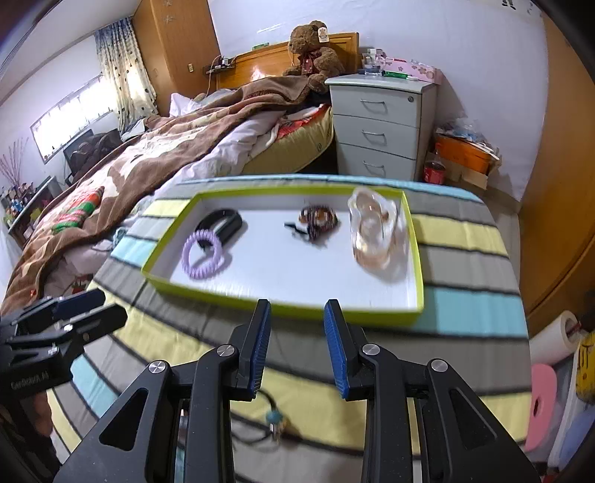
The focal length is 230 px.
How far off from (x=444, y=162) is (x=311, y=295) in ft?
3.304

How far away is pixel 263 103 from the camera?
76.0 centimetres

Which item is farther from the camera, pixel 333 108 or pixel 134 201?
pixel 333 108

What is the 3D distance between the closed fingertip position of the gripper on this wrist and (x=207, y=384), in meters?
0.076

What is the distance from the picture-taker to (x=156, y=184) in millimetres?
562

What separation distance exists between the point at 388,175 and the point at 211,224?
86.3cm

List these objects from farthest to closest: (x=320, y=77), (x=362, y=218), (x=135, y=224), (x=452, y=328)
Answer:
(x=320, y=77)
(x=135, y=224)
(x=362, y=218)
(x=452, y=328)

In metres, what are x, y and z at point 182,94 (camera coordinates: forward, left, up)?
(1.522, 1.020, 1.393)

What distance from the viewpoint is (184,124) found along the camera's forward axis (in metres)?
1.082

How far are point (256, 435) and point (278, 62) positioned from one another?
182.2cm

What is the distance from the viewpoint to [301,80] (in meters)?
0.911

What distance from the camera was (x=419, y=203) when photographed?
0.869ft

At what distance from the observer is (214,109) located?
1.051 meters

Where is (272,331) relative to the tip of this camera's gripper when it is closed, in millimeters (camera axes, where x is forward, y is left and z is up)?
(57, 21, -33)

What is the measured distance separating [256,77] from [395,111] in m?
1.299

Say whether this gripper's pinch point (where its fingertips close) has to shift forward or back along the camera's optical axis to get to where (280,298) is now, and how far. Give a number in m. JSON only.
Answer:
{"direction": "forward", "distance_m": 0.076}

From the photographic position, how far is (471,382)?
0.388ft

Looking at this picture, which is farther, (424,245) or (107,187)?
(107,187)

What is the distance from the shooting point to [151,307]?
0.721ft

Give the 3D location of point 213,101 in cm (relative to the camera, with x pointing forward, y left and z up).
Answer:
(110.2, 49.4, 89.0)

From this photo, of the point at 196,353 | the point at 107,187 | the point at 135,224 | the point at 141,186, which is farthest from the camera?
the point at 107,187

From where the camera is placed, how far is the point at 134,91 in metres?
1.586

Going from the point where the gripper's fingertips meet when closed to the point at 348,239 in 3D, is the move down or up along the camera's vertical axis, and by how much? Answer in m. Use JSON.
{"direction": "up", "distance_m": 0.047}

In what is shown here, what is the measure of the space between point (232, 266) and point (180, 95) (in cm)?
207.2

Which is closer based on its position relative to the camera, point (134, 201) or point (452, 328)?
point (452, 328)

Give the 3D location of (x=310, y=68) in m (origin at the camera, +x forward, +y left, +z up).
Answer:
(0.855, -0.070, 0.878)

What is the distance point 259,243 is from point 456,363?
233 mm
